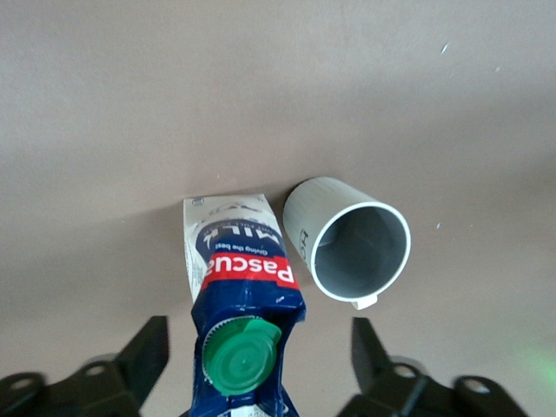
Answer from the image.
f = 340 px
Looking at the wrist camera feed, what's the up/down separation between the milk and the gripper's pointing line?

Up 29 millimeters

How far must the arm move sideways so the gripper is aligned with the milk?

Left 8 millimeters

